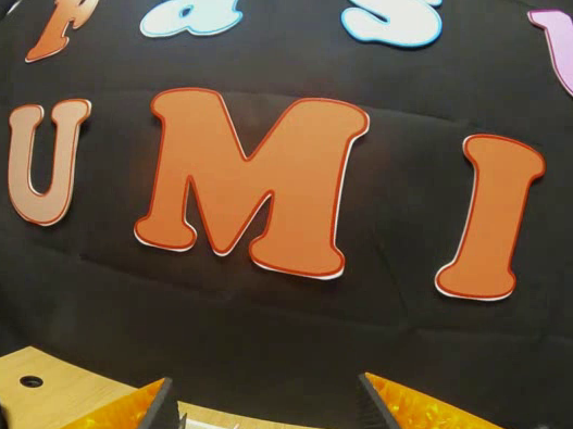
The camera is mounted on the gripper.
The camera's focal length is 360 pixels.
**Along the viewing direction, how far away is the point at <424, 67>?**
About 0.467 m from the camera.

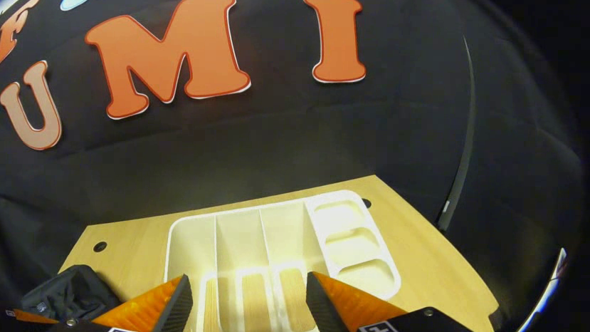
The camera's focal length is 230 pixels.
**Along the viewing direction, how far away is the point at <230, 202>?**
About 0.637 m from the camera.

